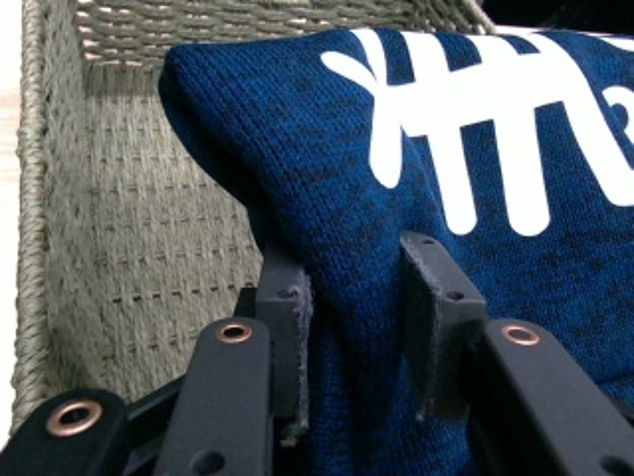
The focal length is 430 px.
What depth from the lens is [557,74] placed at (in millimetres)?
140

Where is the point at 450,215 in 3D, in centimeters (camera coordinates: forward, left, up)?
(12.0, -3.7, 0.6)

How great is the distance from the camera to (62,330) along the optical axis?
0.134m

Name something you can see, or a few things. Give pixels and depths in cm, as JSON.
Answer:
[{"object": "basket wall", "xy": [149, 246], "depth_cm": 25.7}, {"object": "blue knit", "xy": [508, 149], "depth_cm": 12.8}]

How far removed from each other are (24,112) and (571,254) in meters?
0.180

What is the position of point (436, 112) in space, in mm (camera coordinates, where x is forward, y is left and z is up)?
(122, -34, 36)

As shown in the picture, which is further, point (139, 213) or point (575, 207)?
point (139, 213)

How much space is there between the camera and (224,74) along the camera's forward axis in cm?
8.6

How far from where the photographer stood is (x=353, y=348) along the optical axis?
8.7cm

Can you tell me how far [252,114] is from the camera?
0.085 metres

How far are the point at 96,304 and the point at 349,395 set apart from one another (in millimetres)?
174

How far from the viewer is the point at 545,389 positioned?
2.18 inches

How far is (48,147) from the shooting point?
15.4 cm

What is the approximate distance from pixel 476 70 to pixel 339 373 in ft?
0.332

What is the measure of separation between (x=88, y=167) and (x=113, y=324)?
0.100 meters

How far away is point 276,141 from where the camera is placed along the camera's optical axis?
8.5cm

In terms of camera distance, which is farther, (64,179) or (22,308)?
(64,179)
